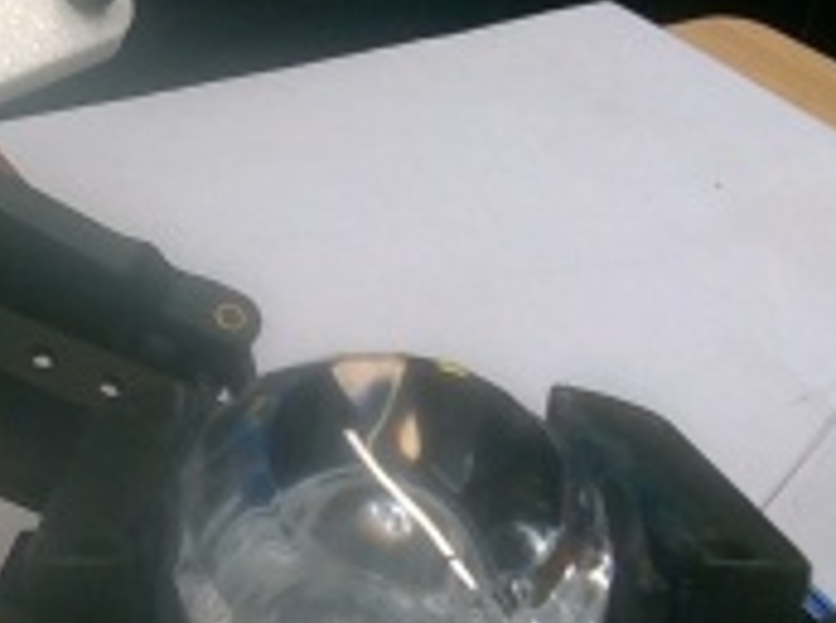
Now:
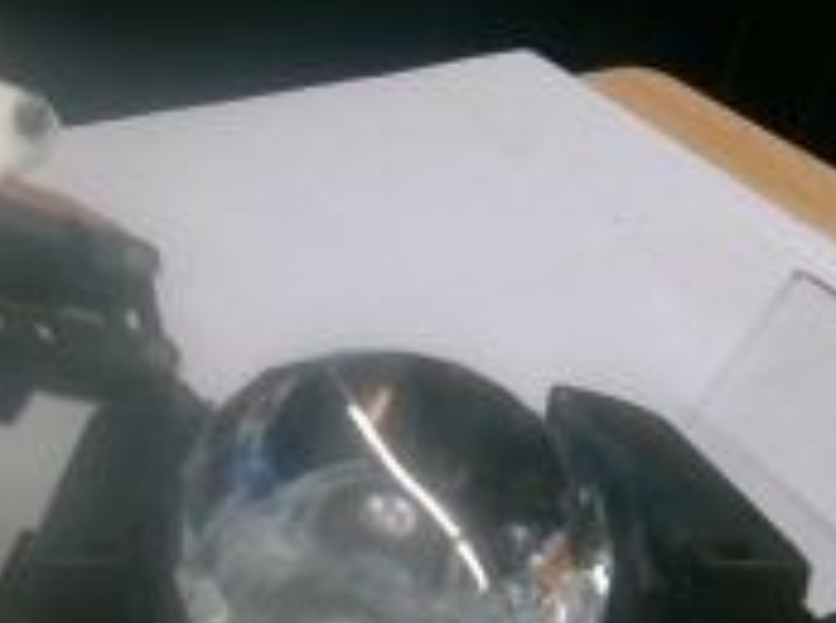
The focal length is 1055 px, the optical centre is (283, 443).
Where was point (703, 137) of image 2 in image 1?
[805, 91]
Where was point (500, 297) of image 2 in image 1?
[595, 275]
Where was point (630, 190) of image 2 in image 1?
[732, 152]
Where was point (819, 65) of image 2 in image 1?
out of view
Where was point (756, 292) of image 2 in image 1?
out of view
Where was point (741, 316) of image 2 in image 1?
out of view
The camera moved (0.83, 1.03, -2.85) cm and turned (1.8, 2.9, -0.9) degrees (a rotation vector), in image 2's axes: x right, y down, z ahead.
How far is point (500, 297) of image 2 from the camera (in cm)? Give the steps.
In image 1: (595, 275)
Lens distortion: small
Corrected for the turn = (595, 275) rotated by (-1.8, -2.9, 0.9) degrees = (539, 315)
Parallax in x = 539 - 500 = 39 px
Pixels from centre = 539 - 283 = 256 px
Depth = (focal length * move right - pixels from centre * move ahead) / parallax = (1055 * 0.83 - 256 * (-2.85)) / 39 = (875.65 - (-729.6)) / 39 = 1605.25 / 39 = 41.2 cm
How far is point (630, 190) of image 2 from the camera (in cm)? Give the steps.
In image 1: (732, 152)
Lens distortion: small
Corrected for the turn = (732, 152) rotated by (-1.8, -2.9, 0.9) degrees = (671, 199)
Parallax in x = 671 - 630 = 41 px
Pixels from centre = 671 - 283 = 388 px
Depth = (focal length * move right - pixels from centre * move ahead) / parallax = (1055 * 0.83 - 388 * (-2.85)) / 41 = (875.65 - (-1105.8)) / 41 = 1981.45 / 41 = 48.3 cm
